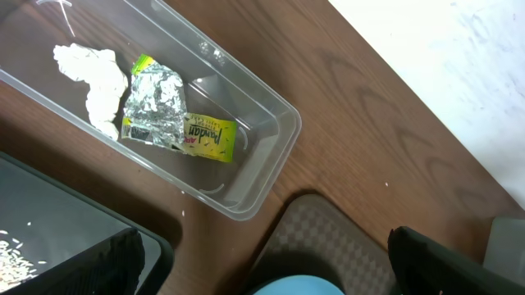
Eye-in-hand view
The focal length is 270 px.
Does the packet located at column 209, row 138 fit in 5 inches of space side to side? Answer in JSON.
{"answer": true}
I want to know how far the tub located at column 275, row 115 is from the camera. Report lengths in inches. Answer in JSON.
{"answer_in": 12.1}
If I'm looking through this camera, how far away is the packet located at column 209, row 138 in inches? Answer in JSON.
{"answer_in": 13.0}
